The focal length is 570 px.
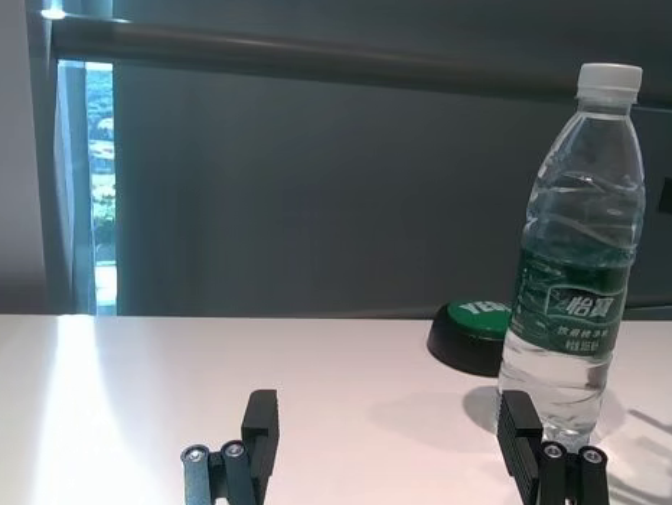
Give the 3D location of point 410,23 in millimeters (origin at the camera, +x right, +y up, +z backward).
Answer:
(124, 380, -932)

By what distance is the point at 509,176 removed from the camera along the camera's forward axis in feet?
3.533

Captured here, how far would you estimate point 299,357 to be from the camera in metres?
0.434

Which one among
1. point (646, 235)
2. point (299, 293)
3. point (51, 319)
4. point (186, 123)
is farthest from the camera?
point (646, 235)

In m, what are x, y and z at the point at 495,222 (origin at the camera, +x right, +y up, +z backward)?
(0.314, 0.058, -1.100)

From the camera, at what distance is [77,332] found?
44.7cm

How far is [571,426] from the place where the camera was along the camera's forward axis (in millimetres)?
320

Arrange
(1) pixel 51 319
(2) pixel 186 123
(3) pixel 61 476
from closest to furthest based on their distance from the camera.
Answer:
(3) pixel 61 476 → (1) pixel 51 319 → (2) pixel 186 123

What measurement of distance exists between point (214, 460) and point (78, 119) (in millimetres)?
809

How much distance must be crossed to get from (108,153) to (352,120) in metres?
0.393

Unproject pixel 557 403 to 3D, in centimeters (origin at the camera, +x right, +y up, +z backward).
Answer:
(12.7, -8.6, -31.7)

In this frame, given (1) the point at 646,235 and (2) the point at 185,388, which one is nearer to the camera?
(2) the point at 185,388

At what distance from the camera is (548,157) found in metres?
0.313

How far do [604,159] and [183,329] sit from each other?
13.25 inches

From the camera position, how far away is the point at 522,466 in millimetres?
141

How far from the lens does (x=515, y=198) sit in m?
1.095

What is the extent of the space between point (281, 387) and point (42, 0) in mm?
417

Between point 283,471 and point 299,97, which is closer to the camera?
point 283,471

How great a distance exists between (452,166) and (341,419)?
75.9 cm

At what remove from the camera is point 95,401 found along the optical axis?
357 mm

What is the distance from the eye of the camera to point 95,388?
372mm

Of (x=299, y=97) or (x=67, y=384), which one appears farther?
(x=299, y=97)

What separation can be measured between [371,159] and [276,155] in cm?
16.8
